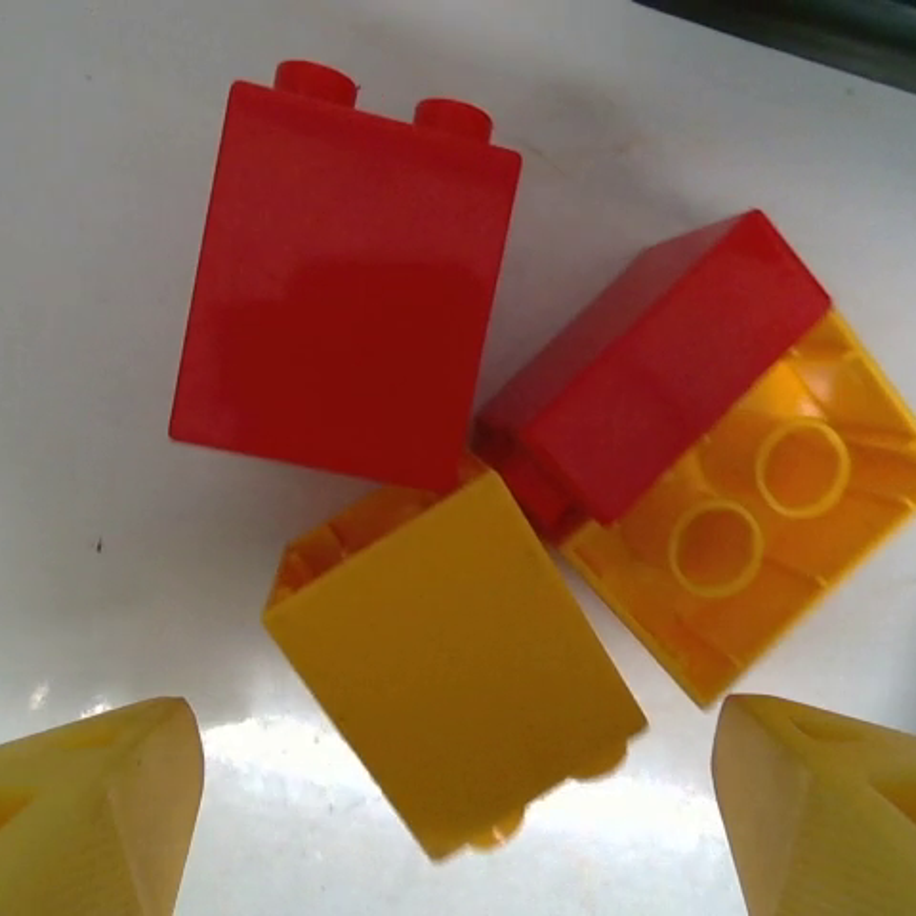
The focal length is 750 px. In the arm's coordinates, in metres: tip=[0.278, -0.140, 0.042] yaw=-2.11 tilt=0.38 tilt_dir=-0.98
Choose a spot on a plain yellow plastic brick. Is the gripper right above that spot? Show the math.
Plain yellow plastic brick: at (453, 657)
Spot straight below the gripper: (456, 736)
Offset right in the picture ~ 0.000 m
Offset up in the picture ~ 0.013 m
Picture right, in the arm's axes = (cos(yaw), sin(yaw)) = (cos(-2.11), sin(-2.11)) = (-0.513, -0.858)
Picture up, in the arm's axes = (-sin(yaw), cos(yaw)) = (0.858, -0.513)
Move = offset right * picture right + offset up * picture up = 0.000 * (-0.513, -0.858) + 0.013 * (0.858, -0.513) = (0.011, -0.007) m
New position = tip + move = (0.278, -0.140) + (0.011, -0.007) = (0.289, -0.147) m
Length of the move = sqrt(0.011**2 + (-0.007)**2) = 0.013 m
Lined up (within 0.02 m)? 0.013 < 0.02, so yes
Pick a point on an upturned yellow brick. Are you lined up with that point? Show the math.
Upturned yellow brick: at (766, 504)
Spot straight below the gripper: (456, 736)
Offset right in the picture ~ 0.045 m
Offset up in the picture ~ 0.027 m
Picture right, in the arm's axes = (cos(yaw), sin(yaw)) = (cos(-2.11), sin(-2.11)) = (-0.513, -0.858)
Picture up, in the arm's axes = (-sin(yaw), cos(yaw)) = (0.858, -0.513)
Move = offset right * picture right + offset up * picture up = 0.045 * (-0.513, -0.858) + 0.027 * (0.858, -0.513) = (0.000, -0.052) m
New position = tip + move = (0.278, -0.140) + (0.000, -0.052) = (0.278, -0.192) m
Length of the move = sqrt(0.000**2 + (-0.052)**2) = 0.052 m
Lined up (within 0.02 m)? 0.052 >= 0.02, so no
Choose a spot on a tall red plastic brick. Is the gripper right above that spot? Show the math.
Tall red plastic brick: at (342, 287)
Spot straight below the gripper: (456, 736)
Offset right in the picture ~ -0.012 m
Offset up in the picture ~ 0.055 m
Picture right, in the arm's axes = (cos(yaw), sin(yaw)) = (cos(-2.11), sin(-2.11)) = (-0.513, -0.858)
Picture up, in the arm's axes = (-sin(yaw), cos(yaw)) = (0.858, -0.513)
Move = offset right * picture right + offset up * picture up = -0.012 * (-0.513, -0.858) + 0.055 * (0.858, -0.513) = (0.053, -0.018) m
New position = tip + move = (0.278, -0.140) + (0.053, -0.018) = (0.331, -0.158) m
Length of the move = sqrt(0.053**2 + (-0.018)**2) = 0.056 m
Lined up (within 0.02 m)? 0.056 >= 0.02, so no
